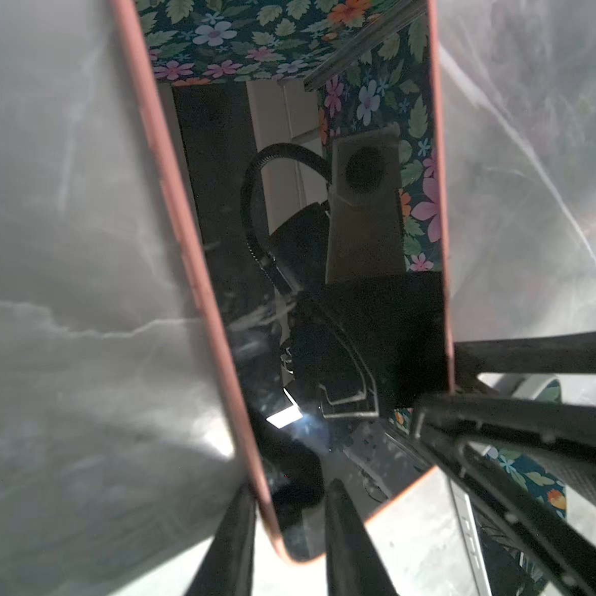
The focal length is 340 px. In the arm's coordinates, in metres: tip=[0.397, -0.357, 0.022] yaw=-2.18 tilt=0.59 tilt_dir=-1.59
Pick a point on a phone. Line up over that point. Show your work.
Phone: at (304, 397)
Where the gripper would land: (275, 485)
Error right in the picture ≈ 0.007 m
Error up in the picture ≈ 0.027 m
Picture right, in the arm's axes = (cos(yaw), sin(yaw)) = (cos(-2.18), sin(-2.18)) = (-0.572, -0.820)
Picture up, in the arm's axes = (-sin(yaw), cos(yaw)) = (0.820, -0.572)
Move = error right × picture right + error up × picture up = 0.007 × (-0.572, -0.820) + 0.027 × (0.820, -0.572) = (0.018, -0.021) m
New position = tip + move = (0.397, -0.357) + (0.018, -0.021) = (0.415, -0.378) m
Distance to move = √(0.018² + (-0.021)²) = 0.028 m
Lined up before moving (within 0.02 m)? 0.028 ≥ 0.02, so no
